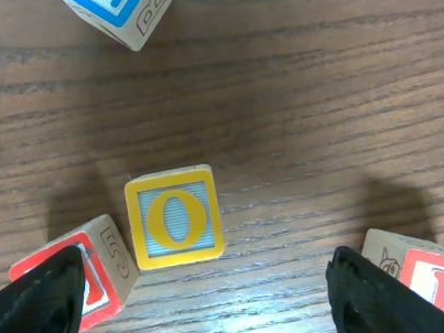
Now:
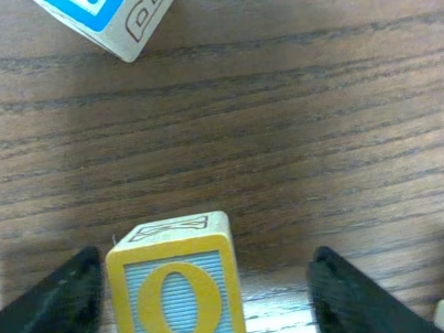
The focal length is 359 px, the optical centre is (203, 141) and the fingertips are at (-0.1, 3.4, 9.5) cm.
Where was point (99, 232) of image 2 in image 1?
[113, 182]
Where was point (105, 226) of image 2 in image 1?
[117, 177]
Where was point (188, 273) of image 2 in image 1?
[183, 197]
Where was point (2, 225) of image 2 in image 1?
[37, 177]
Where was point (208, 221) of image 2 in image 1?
[197, 167]
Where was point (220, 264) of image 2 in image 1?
[205, 191]
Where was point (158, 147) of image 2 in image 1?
[158, 116]
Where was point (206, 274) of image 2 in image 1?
[195, 198]
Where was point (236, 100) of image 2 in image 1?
[217, 81]
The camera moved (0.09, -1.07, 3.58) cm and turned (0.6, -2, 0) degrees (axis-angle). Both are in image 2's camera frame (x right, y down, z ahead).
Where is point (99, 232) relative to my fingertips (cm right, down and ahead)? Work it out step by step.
Same point in image 1: (113, 182)
Lens distortion: small
Corrected for the turn = (113, 182) rotated by (-0.6, 2, 0) degrees = (126, 185)
Disparity in y = 185 - 232 = -47 px
Pixels from centre = 185 - 141 = 44 px
Depth = (focal length · move down - pixels from centre · move ahead) / disparity = (359 · (-1.07) - 44 · 3.58) / (-47) = (-384.13 - 157.52) / (-47) = -541.65 / (-47) = 11.5 cm
Right of the camera = (x - centre x) · depth / focal length = (99 - 203) · 11.5 / 359 = -3.3 cm
Down from the camera = (y - centre y) · depth / focal length = (232 - 141) · 11.5 / 359 = 2.9 cm
From the fingertips = (right, down, depth) - fingertips = (-3.3, 2.9, 11.5) - (-0.1, 3.4, 9.5) = (-3.2, -0.5, 2.0) cm
Between the fingers? no
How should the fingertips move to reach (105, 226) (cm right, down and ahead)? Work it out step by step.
Same point in image 1: (117, 177)
Lens distortion: small
Corrected for the turn = (117, 177) rotated by (-0.6, 2, 0) degrees = (130, 181)
Disparity in y = 181 - 226 = -45 px
Pixels from centre = 181 - 141 = 40 px
Depth = (focal length · move down - pixels from centre · move ahead) / disparity = (359 · (-1.07) - 40 · 3.58) / (-45) = (-384.13 - 143.2) / (-45) = -527.33 / (-45) = 11.7 cm
Right of the camera = (x - centre x) · depth / focal length = (105 - 203) · 11.7 / 359 = -3.2 cm
Down from the camera = (y - centre y) · depth / focal length = (226 - 141) · 11.7 / 359 = 2.8 cm
From the fingertips = (right, down, depth) - fingertips = (-3.2, 2.8, 11.7) - (-0.1, 3.4, 9.5) = (-3.1, -0.6, 2.2) cm
Between the fingers? no
